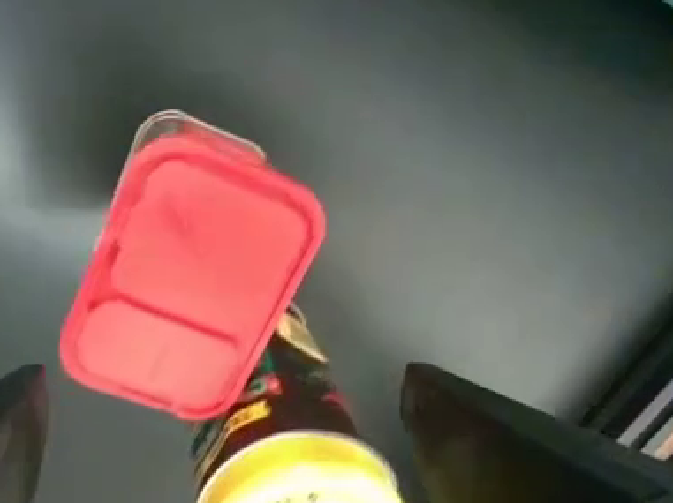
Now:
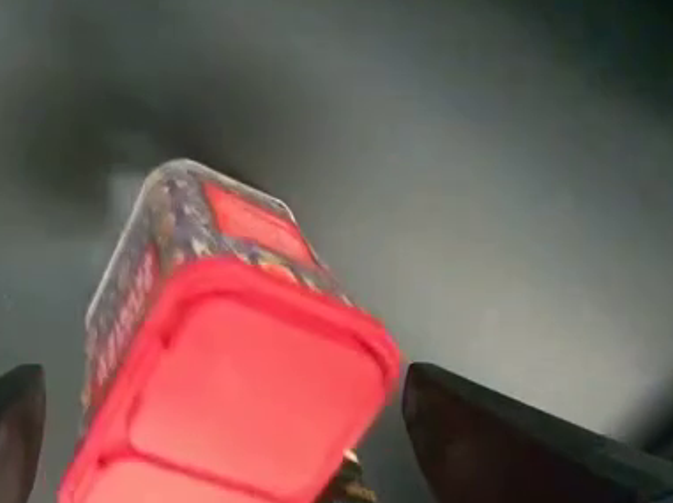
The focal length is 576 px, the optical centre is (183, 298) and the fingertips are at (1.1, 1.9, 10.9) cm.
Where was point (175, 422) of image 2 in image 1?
[147, 266]
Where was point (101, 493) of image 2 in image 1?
[91, 332]
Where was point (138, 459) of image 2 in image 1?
[118, 300]
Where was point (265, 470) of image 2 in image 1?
[219, 310]
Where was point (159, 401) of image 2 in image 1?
[132, 249]
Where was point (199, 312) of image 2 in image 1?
[158, 172]
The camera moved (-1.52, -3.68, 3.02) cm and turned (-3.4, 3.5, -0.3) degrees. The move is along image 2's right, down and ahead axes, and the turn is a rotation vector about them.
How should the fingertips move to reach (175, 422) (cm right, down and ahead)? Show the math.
Same point in image 1: (147, 266)
Lens distortion: small
Without the rotation = (147, 266) rotated by (3.4, -3.5, 0.3) degrees = (111, 231)
Parallax in y = 231 - 422 = -191 px
Pixels from centre = 231 - 298 = -67 px
Depth = (focal length * move down - pixels from centre * move ahead) / parallax = (576 * (-3.68) - (-67) * 3.02) / (-191) = (-2119.68 - (-202.34)) / (-191) = -1917.34 / (-191) = 10.0 cm
Right of the camera = (x - centre x) * depth / focal length = (175 - 183) * 10.0 / 576 = -0.1 cm
Down from the camera = (y - centre y) * depth / focal length = (422 - 298) * 10.0 / 576 = 2.2 cm
From the fingertips = (right, down, depth) - fingertips = (-0.1, 2.2, 10.0) - (1.1, 1.9, 10.9) = (-1.2, 0.3, -0.9) cm
Between the fingers? yes
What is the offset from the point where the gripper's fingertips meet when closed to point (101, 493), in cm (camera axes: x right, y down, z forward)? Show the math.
Same point in image 1: (91, 332)
Lens distortion: small
Without the rotation = (91, 332) rotated by (3.4, -3.5, 0.3) degrees = (55, 297)
Parallax in y = 297 - 493 = -196 px
Pixels from centre = 297 - 298 = -1 px
Depth = (focal length * move down - pixels from centre * move ahead) / parallax = (576 * (-3.68) - (-1) * 3.02) / (-196) = (-2119.68 - (-3.02)) / (-196) = -2116.66 / (-196) = 10.8 cm
Right of the camera = (x - centre x) * depth / focal length = (101 - 183) * 10.8 / 576 = -1.5 cm
Down from the camera = (y - centre y) * depth / focal length = (493 - 298) * 10.8 / 576 = 3.7 cm
From the fingertips = (right, down, depth) - fingertips = (-1.5, 3.7, 10.8) - (1.1, 1.9, 10.9) = (-2.6, 1.8, -0.1) cm
Between the fingers? maybe
